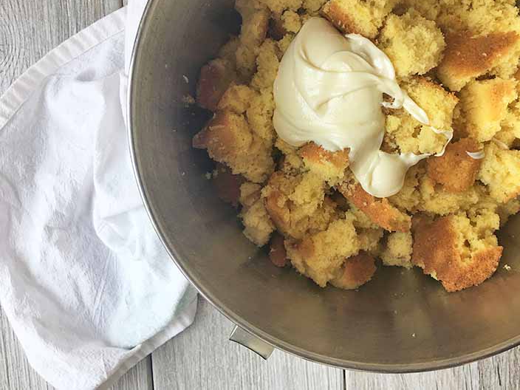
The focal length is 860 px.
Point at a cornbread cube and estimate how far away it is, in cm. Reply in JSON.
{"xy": [456, 250], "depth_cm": 40.4}
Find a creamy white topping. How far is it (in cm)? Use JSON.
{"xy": [344, 103], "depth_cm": 39.3}
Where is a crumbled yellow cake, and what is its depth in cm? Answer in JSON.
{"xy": [513, 171], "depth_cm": 40.5}
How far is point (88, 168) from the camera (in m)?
0.471
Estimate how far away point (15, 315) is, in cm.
46.8
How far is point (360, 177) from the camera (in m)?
0.407
